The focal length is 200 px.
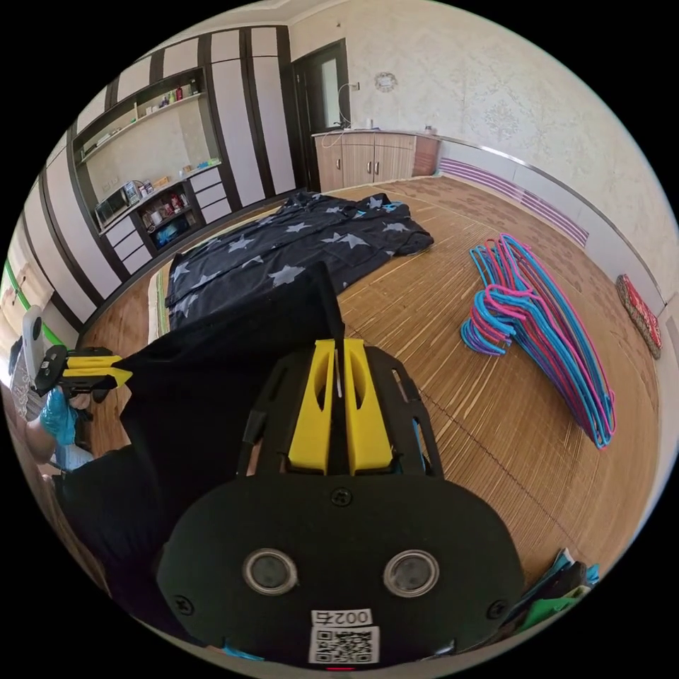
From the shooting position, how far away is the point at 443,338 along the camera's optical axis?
305 millimetres

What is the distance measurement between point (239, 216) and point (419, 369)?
10.967ft

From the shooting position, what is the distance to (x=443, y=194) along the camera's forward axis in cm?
87.3

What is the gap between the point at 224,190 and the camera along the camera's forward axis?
2.00 meters

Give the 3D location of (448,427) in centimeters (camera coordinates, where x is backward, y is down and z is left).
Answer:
(-22.6, 11.0, -14.1)

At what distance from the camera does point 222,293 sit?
0.39 metres

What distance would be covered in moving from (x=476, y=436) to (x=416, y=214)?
0.75 metres

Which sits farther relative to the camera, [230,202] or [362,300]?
[230,202]

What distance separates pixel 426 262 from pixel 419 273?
0.06m

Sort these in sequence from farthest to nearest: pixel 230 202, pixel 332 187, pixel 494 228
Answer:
pixel 230 202 > pixel 332 187 > pixel 494 228

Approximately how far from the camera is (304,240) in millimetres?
494

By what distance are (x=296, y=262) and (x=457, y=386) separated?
0.41 m

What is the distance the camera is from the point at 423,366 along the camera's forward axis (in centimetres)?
27.7

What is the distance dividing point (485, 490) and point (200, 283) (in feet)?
2.23

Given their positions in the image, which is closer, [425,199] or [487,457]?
[487,457]

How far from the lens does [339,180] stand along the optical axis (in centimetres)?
170.7

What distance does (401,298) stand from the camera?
358mm

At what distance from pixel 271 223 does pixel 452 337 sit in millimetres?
658

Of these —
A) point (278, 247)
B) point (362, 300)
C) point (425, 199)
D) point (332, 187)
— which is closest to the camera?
point (362, 300)

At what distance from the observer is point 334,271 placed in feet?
1.33

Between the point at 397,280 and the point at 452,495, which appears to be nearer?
the point at 452,495

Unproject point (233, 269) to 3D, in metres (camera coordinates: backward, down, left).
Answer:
(-0.431, -0.186, 0.268)

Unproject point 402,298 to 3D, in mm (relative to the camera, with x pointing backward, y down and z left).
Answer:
(-358, -85, -116)
